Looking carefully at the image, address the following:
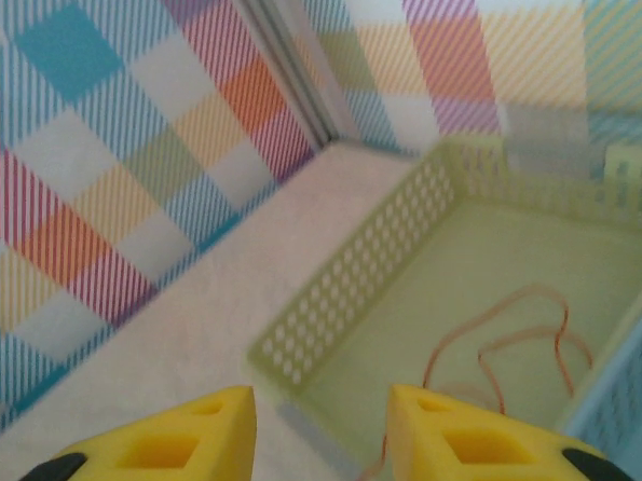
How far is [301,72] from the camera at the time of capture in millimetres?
655

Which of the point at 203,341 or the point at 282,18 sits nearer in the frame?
the point at 203,341

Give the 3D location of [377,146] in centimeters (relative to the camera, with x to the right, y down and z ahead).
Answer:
(8.6, -14.4, 65.3)

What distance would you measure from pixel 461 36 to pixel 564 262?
22.8 cm

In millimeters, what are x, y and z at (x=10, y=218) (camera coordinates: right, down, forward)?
(-388, -28, 518)

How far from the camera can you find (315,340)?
36.9 cm

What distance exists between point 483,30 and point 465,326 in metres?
0.26

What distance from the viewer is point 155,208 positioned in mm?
620

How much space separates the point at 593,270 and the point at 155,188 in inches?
21.28

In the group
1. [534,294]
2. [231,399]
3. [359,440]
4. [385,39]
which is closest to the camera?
[231,399]

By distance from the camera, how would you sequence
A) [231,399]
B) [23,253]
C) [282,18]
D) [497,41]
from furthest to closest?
[282,18], [23,253], [497,41], [231,399]

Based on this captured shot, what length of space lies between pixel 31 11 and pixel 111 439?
57.5 cm

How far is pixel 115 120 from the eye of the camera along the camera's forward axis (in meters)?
0.55

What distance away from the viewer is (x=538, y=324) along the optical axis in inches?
12.78

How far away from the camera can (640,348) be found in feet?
0.72

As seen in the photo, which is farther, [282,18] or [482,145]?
[282,18]

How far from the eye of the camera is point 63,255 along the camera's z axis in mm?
566

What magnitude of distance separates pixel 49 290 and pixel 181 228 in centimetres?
19.9

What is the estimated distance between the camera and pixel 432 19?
0.42m

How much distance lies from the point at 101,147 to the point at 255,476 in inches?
17.60

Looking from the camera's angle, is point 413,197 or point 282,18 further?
point 282,18

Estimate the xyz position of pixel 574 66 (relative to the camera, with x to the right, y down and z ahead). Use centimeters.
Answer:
(20.3, -13.9, 34.2)

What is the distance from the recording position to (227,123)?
641 mm
